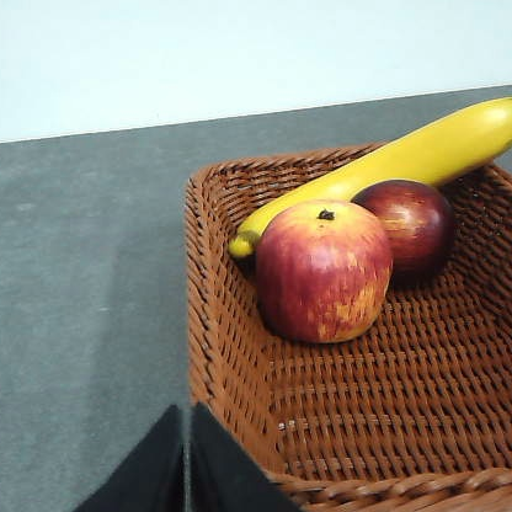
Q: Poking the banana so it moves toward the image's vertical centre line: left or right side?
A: Right.
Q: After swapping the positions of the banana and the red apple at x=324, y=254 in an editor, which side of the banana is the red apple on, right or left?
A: Right.
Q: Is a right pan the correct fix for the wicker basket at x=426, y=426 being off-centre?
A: Yes.
